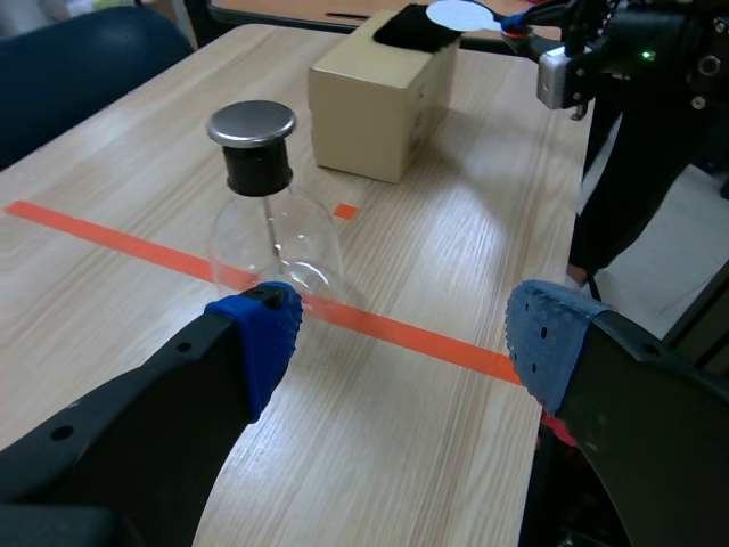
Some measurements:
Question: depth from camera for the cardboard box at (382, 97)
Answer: approximately 39.4 centimeters

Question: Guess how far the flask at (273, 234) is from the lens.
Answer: approximately 28.9 centimeters

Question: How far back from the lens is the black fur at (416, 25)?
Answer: approximately 43.7 centimeters

